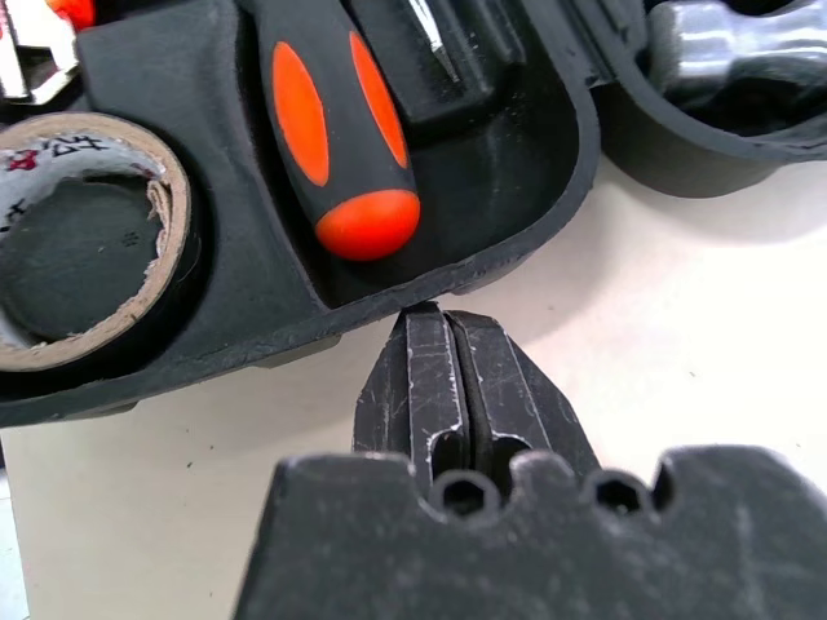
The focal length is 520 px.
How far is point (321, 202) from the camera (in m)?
0.11
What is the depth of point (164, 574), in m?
0.11
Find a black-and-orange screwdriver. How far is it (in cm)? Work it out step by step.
Location: (337, 125)
Endpoints: (277, 138), (392, 107)
Size in the image = √((392 − 277)² + (138 − 107)²) = 119 px
True size ≈ 2.7 cm
Depth = focal length × true size / size in the image = 520 × 2.7 / 119 = 11.8 cm
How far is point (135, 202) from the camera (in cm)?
12.4
